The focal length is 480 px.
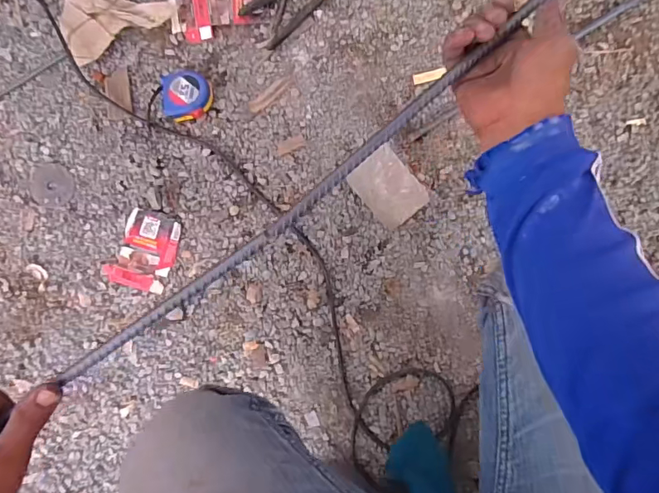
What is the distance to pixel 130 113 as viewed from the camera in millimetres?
724

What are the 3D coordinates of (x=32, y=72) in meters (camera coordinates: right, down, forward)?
(-0.459, -0.270, 0.740)

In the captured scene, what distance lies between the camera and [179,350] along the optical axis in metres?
0.715

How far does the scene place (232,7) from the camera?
2.349 ft

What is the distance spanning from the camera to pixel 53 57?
73.8 centimetres

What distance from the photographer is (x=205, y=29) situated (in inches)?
28.43

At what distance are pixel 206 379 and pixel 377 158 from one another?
1.293 ft

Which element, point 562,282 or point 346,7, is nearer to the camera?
point 562,282

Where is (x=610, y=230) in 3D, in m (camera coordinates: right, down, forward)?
(0.183, -0.011, 0.313)

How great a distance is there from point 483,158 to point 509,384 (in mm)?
195

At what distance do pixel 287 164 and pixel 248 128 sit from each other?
0.265ft

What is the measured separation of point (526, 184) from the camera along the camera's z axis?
331 millimetres

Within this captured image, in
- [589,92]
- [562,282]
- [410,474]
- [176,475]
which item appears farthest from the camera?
[589,92]

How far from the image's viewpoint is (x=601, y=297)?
30.1cm

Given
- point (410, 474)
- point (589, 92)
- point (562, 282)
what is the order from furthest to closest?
point (589, 92)
point (410, 474)
point (562, 282)

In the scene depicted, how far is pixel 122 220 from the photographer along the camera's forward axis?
721 mm

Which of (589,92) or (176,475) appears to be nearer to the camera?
(176,475)

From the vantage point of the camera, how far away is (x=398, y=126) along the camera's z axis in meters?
0.359

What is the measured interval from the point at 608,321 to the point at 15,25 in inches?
34.79

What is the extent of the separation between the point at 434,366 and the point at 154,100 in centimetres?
56.7

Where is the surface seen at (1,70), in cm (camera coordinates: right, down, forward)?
(-51.0, -27.6, 74.4)

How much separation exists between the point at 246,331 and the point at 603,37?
26.66 inches

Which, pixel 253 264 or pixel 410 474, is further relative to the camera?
pixel 253 264
